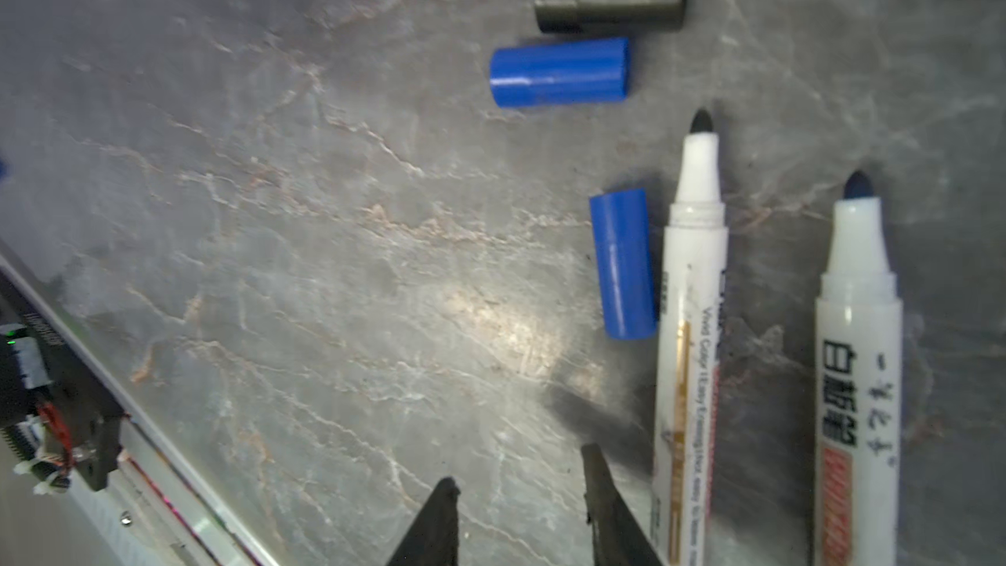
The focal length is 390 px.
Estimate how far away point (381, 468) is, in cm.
15.6
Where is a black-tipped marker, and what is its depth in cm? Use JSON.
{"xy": [859, 186], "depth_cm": 8.1}
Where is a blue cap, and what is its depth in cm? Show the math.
Location: (569, 73)
Endpoints: (489, 77), (628, 68)
Size in pixels = sqrt((628 - 489)^2 + (77 - 68)^2) = 139 px
True size: about 3.5 cm
Distance = focal length * true size / size in pixels = 390 * 3.5 / 139 = 9.8 cm
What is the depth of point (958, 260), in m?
0.079
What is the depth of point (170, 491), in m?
0.236
